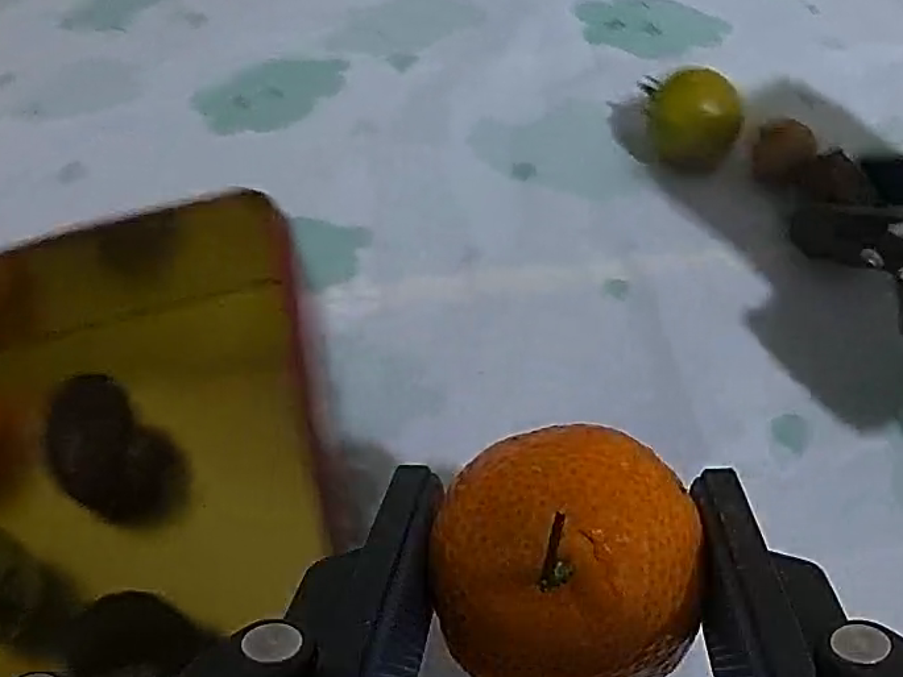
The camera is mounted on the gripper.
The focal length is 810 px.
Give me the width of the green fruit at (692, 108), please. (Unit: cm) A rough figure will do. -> 3
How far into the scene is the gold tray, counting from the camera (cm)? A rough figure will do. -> 25
